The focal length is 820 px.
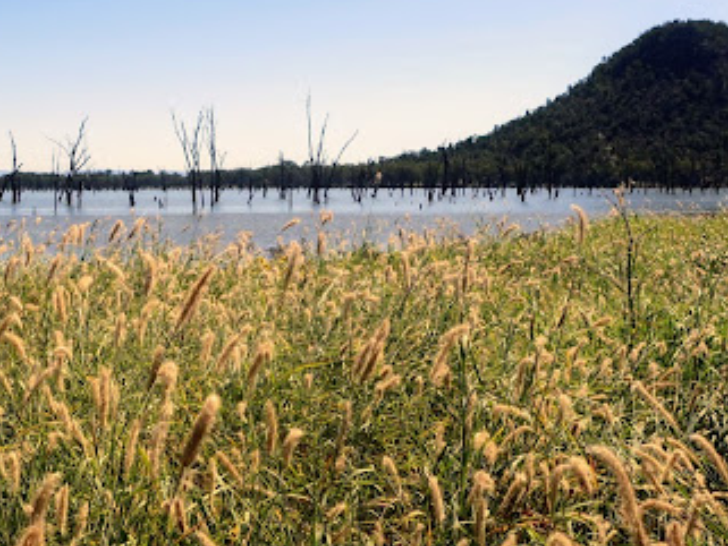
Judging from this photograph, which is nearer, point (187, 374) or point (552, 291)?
point (187, 374)

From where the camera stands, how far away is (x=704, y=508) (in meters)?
3.42

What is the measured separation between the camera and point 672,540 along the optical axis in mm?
2439

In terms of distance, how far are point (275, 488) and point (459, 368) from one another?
56.7 inches

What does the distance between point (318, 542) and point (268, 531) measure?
205mm

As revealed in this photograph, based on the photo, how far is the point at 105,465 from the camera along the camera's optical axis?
3.09 m

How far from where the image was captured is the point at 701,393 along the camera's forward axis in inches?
200

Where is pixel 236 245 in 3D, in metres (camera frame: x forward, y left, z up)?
(7.53, 1.19, 0.25)

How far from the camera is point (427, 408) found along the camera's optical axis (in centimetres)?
435

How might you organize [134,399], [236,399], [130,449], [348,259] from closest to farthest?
[130,449], [134,399], [236,399], [348,259]

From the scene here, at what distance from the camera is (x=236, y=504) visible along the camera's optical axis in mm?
3553

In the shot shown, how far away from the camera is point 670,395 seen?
5186 millimetres

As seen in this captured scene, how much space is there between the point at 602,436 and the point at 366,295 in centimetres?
181

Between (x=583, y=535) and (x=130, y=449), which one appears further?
(x=583, y=535)

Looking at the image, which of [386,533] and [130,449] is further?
[386,533]

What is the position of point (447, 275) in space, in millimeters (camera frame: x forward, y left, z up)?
(5048, -496, -9)

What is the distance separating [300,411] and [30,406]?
4.35 feet

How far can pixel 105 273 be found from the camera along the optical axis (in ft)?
22.2

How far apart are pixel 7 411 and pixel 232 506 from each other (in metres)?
1.68

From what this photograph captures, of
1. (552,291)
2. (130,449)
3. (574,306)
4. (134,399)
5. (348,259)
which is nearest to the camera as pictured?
(130,449)

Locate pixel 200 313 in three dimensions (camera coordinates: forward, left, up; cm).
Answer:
(535, 108, -27)

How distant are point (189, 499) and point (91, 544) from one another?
0.49 m

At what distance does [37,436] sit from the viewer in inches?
136
